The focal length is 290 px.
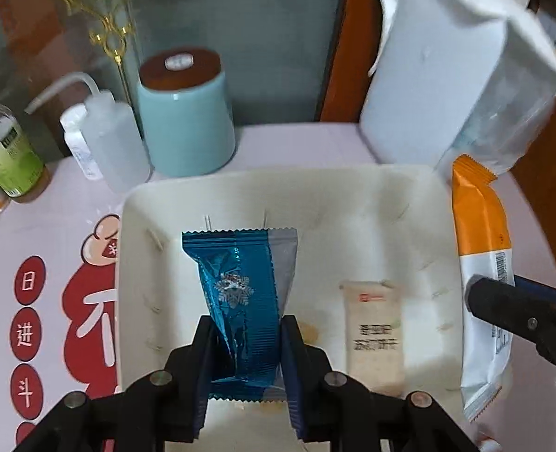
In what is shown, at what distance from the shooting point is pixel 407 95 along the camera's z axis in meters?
0.278

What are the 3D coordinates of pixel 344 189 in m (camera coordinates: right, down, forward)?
(0.067, -0.037, 0.283)

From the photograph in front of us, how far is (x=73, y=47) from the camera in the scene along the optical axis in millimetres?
242

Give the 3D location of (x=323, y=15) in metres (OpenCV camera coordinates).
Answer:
(0.071, -0.286, 0.309)

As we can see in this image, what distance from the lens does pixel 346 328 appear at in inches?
10.18

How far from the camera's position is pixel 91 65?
0.275 m

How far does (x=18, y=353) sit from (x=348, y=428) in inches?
13.51

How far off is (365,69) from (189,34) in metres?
0.247

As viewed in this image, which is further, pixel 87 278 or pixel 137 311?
pixel 87 278

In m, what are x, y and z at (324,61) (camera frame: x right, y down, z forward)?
(0.076, -0.248, 0.380)

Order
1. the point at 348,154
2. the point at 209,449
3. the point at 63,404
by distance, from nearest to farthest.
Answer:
the point at 63,404, the point at 209,449, the point at 348,154

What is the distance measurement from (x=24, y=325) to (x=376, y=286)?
394 mm

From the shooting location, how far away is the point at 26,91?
253 mm

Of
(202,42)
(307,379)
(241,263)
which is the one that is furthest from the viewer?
(202,42)

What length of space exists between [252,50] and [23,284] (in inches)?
16.75

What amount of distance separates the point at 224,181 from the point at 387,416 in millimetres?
212

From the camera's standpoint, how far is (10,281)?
23.5 centimetres

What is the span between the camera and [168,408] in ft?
0.206

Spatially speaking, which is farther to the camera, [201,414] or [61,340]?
[61,340]

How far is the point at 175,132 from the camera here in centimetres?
27.8

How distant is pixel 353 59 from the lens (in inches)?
14.01

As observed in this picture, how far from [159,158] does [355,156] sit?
264mm

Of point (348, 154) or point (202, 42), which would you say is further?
point (348, 154)
